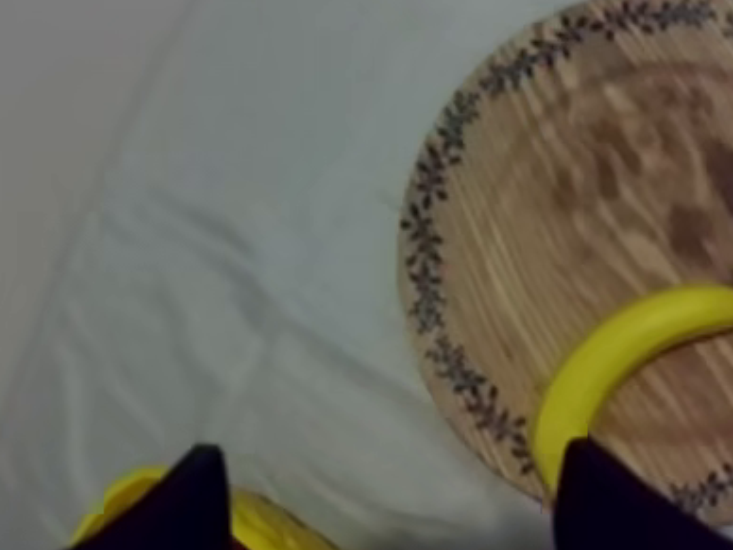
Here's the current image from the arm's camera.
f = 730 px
1. Which sits closer to the camera, the surface at (654, 174) or the surface at (467, 57), in this frame? Answer in a sentence.
The surface at (654, 174) is nearer.
2. Which sits closer to the camera, the surface at (169, 377) or the surface at (414, 169), in this frame? Answer in a sentence.
The surface at (414, 169) is nearer.
3. Which sits closer to the camera, the surface at (169, 48) or the surface at (392, 384), in this frame? Answer in a sentence.
The surface at (392, 384) is nearer.
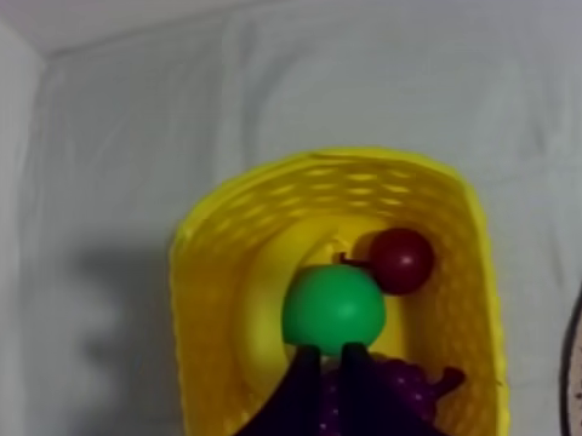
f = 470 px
4. Which sits closer to the camera, the surface at (464, 348) or the surface at (432, 136), in this frame? Answer in a sentence.
The surface at (464, 348) is nearer.
5. Which sits closer to the camera, the surface at (329, 33) or the banana at (269, 290), in this frame? Answer in a sentence.
The banana at (269, 290) is nearer.
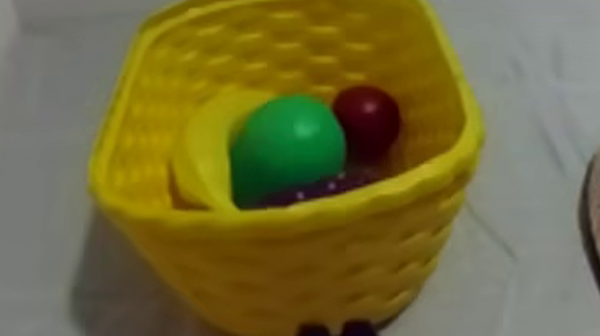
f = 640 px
6. Which sits closer to the camera, the round green toy fruit at (287, 146) or the woven plastic basket at (294, 258), in this frame? Answer in a sentence.
The woven plastic basket is nearer.
7. Which sits closer to the camera, the surface at (13, 194) or the curved yellow toy banana at (199, 151), in this frame? Answer in a sentence.
The curved yellow toy banana at (199, 151) is nearer.
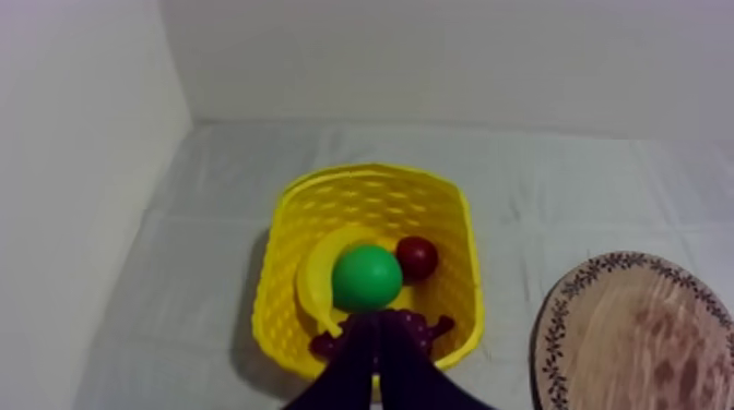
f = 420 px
8. Which sits closer to the camera, the surface at (603, 86) or the basket at (371, 177), in this frame? Answer in a sentence.
The basket at (371, 177) is nearer.
